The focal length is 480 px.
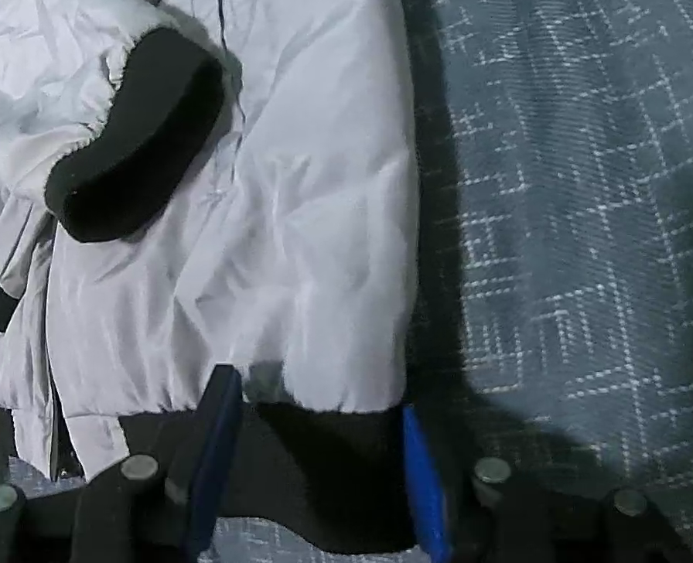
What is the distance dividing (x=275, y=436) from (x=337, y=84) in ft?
0.319

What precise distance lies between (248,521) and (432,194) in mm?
135

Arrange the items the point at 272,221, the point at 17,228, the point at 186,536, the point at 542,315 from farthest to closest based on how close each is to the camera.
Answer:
the point at 17,228 > the point at 272,221 > the point at 542,315 > the point at 186,536

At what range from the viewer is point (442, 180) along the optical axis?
0.127 metres

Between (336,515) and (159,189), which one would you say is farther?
(159,189)

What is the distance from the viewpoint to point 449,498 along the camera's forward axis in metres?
0.080

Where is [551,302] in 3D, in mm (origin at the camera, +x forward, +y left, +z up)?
(107, -49, -6)

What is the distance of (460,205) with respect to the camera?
12.4cm

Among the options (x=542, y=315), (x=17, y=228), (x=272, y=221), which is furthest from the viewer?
(x=17, y=228)

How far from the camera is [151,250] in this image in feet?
0.549

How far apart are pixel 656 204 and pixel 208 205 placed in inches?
5.57

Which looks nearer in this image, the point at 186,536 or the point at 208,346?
the point at 186,536

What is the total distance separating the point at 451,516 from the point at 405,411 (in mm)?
36

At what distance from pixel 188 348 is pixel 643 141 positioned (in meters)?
0.143

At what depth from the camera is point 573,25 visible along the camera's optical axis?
0.329 ft

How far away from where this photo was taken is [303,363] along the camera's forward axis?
0.121 m

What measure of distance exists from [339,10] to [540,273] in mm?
91

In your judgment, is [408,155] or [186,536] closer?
[186,536]

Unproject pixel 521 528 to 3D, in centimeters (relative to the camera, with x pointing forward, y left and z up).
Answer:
(6.9, -3.0, -4.2)

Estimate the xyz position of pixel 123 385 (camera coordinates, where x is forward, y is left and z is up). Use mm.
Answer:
(168, 86, -42)

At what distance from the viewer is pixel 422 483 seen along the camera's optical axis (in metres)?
0.092

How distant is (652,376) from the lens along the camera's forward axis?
8.9 cm

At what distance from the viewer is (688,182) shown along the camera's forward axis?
84 mm
